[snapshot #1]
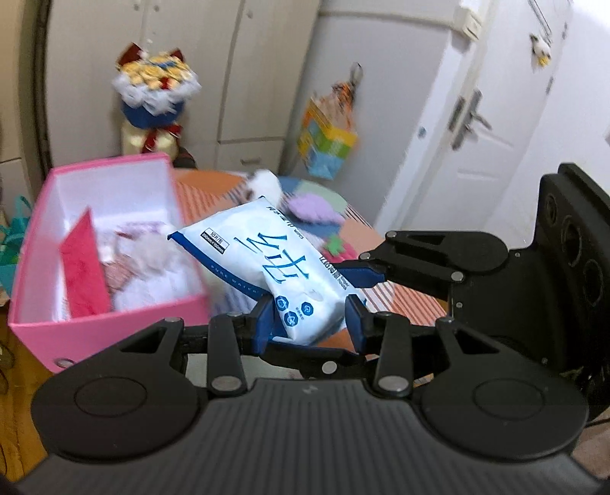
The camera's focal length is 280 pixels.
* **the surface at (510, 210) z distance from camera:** 1332 millimeters
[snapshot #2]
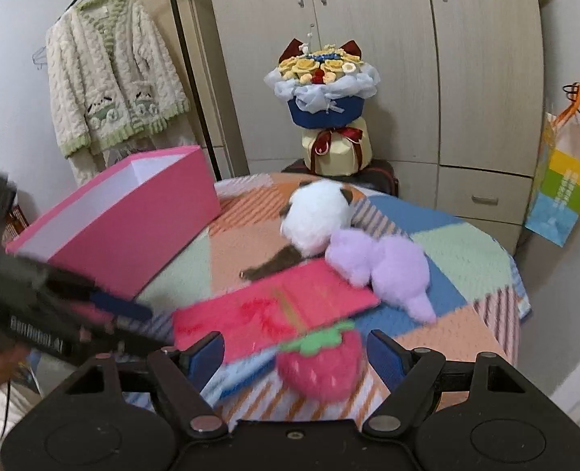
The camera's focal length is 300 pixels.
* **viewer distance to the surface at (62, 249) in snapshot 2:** 240 millimeters
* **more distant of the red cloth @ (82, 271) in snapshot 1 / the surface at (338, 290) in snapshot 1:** the red cloth @ (82, 271) in snapshot 1
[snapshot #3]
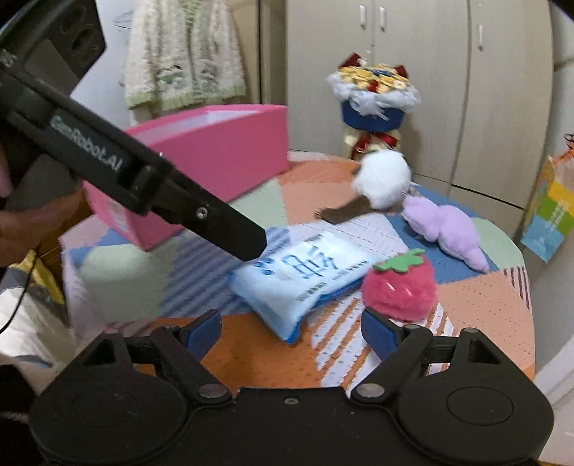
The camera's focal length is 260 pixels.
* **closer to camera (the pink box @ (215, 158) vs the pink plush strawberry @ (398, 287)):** the pink plush strawberry
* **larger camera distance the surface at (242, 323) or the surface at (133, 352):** the surface at (242, 323)
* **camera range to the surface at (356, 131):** 747 millimeters
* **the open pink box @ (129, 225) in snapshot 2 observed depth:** 313 millimeters
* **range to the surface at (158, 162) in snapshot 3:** 85 millimeters
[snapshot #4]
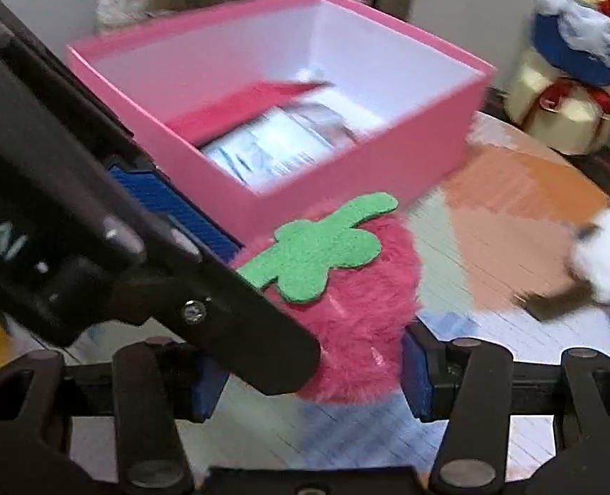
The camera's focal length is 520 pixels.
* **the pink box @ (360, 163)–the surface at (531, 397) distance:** 238 millimeters
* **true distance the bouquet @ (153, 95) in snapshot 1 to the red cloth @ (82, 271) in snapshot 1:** 540 millimeters
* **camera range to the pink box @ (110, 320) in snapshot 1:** 185 millimeters
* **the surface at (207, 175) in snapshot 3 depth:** 302 millimeters
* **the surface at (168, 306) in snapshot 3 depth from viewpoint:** 207 millimeters
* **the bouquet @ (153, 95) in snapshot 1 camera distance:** 603 millimeters
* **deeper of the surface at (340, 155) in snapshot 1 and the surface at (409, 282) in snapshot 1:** the surface at (340, 155) in snapshot 1
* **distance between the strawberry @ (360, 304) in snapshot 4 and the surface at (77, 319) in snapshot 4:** 70 millimeters
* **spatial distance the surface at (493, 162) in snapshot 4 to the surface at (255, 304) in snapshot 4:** 476 millimeters
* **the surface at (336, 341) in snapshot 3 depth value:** 185 millimeters
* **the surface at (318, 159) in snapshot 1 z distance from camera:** 957 millimeters
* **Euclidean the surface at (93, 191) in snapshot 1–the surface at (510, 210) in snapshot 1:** 1804 millimeters
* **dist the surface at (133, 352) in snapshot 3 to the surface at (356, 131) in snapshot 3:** 827 millimeters
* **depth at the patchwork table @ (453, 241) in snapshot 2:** 336 millimeters
